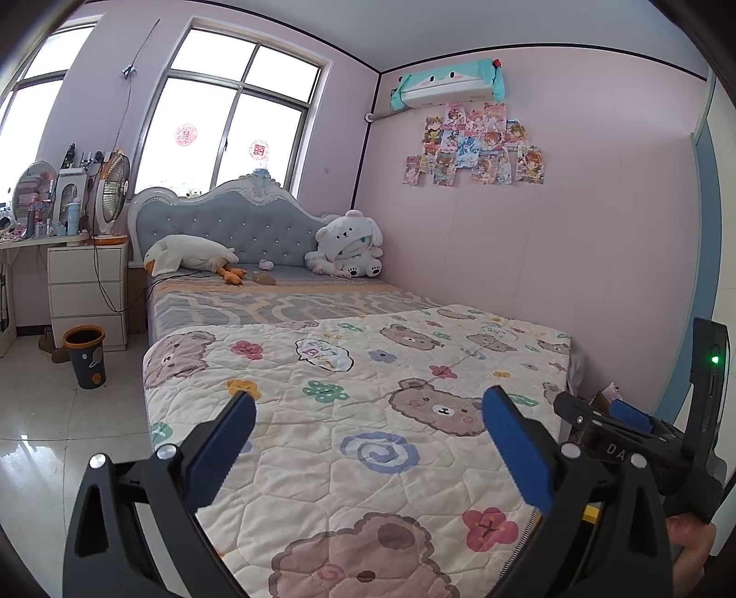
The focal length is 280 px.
In this image, point (457, 383) is behind the bed at (349, 414) by roughly 0.22 metres.
Seen from the camera, the plush goose at (188, 257) lies at a depth of 1.49 metres.
Measured from the camera, point (340, 138) is 2.43 metres away.
Of the white plush toy at (345, 248) and point (324, 333), the one nearer the lens is point (324, 333).
The image puts point (416, 214) at a depth of 2.25 metres.
Point (461, 83) is at a depth of 1.58 metres.
